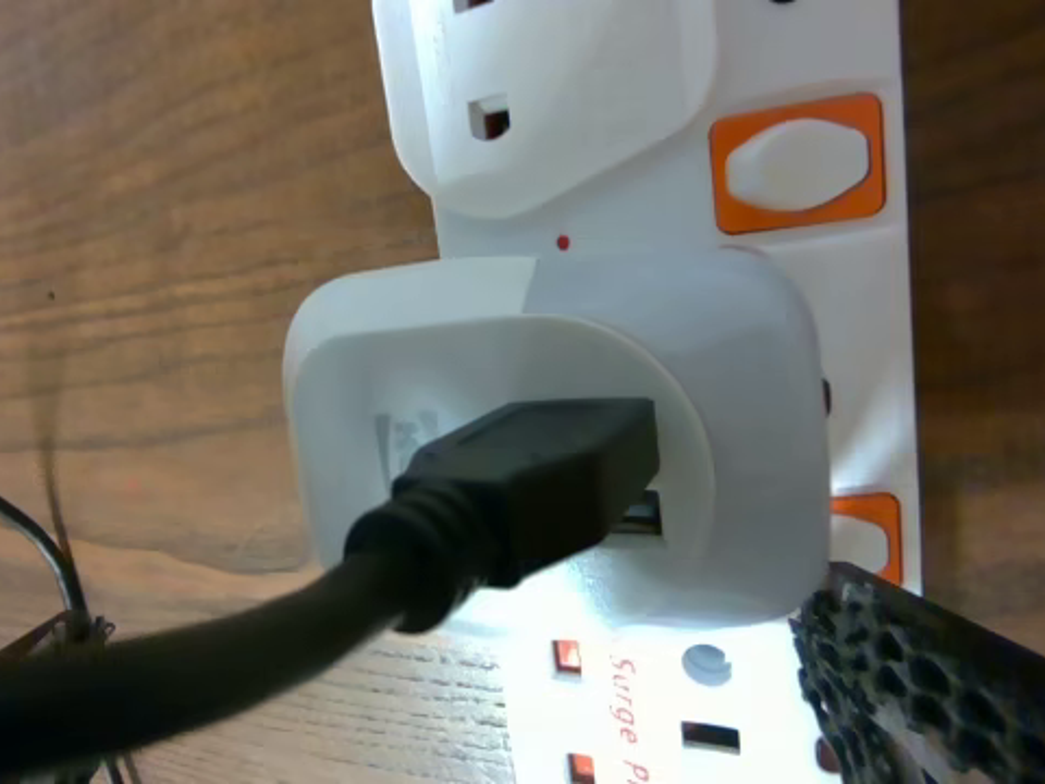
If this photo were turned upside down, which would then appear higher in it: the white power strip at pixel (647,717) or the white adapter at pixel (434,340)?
the white power strip

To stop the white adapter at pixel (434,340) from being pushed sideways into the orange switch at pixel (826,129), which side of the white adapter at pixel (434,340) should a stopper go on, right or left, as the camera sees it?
right

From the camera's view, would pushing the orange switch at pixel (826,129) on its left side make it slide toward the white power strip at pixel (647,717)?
no

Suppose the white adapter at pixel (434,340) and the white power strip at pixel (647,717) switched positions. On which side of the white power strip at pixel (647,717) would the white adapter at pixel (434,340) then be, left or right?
right

